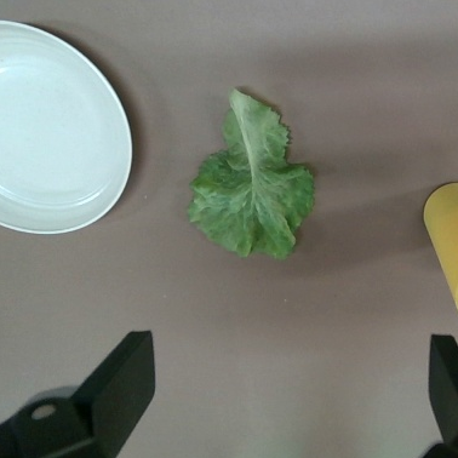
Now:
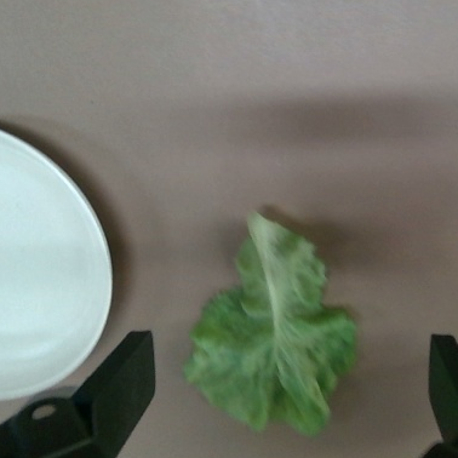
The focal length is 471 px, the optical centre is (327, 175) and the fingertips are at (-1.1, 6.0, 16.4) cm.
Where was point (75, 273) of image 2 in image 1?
[104, 143]
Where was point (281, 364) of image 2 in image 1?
[258, 205]
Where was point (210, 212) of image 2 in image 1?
[201, 92]
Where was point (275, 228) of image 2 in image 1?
[248, 100]
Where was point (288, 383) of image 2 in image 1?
[264, 220]
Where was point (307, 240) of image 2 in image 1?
[273, 111]
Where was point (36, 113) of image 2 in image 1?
[66, 18]
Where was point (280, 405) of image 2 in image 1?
[260, 240]
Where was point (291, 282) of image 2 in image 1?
[262, 142]
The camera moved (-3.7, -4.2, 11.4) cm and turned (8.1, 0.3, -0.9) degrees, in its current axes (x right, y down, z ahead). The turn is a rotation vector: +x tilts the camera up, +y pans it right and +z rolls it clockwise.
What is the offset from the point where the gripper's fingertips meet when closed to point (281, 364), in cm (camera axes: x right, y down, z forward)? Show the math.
In image 1: (258, 205)
Lens distortion: small
With the camera's turn undone = (258, 205) rotated by (-8.1, -0.3, 0.9) degrees = (253, 272)
Shift in y = 272 − 364 = -92 px
Pixels from centre = 272 − 175 = 97 px
Depth = (focal length × move down − pixels from centre × move ahead) ÷ shift = (471 × (-4.2) − 97 × 11.4) ÷ (-92) = (-1978.2 − 1105.8) ÷ (-92) = -3084 ÷ (-92) = 33.5 cm
Right of the camera = (x − centre x) × depth ÷ focal length = (281 − 327) × 33.5 ÷ 471 = -3.3 cm
Down from the camera = (y − centre y) × depth ÷ focal length = (364 − 175) × 33.5 ÷ 471 = 13.4 cm
From the fingertips = (right, down, depth) − fingertips = (-3.3, 13.4, 33.5) − (-1.1, 6.0, 16.4) = (-2.2, 7.4, 17.1) cm
Would closing now pinch that exact spot? no
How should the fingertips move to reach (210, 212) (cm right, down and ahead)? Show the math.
In image 1: (201, 92)
Lens distortion: small
With the camera's turn undone = (201, 92) rotated by (-8.1, -0.3, 0.9) degrees = (201, 157)
Shift in y = 157 − 212 = -55 px
Pixels from centre = 157 − 175 = -18 px
Depth = (focal length × move down − pixels from centre × move ahead) ÷ shift = (471 × (-4.2) − (-18) × 11.4) ÷ (-55) = (-1978.2 − (-205.2)) ÷ (-55) = -1773 ÷ (-55) = 32.2 cm
Right of the camera = (x − centre x) × depth ÷ focal length = (210 − 327) × 32.2 ÷ 471 = -8.0 cm
Down from the camera = (y − centre y) × depth ÷ focal length = (212 − 175) × 32.2 ÷ 471 = 2.5 cm
From the fingertips = (right, down, depth) − fingertips = (-8.0, 2.5, 32.2) − (-1.1, 6.0, 16.4) = (-6.9, -3.5, 15.8) cm
Would closing now pinch that exact spot? no
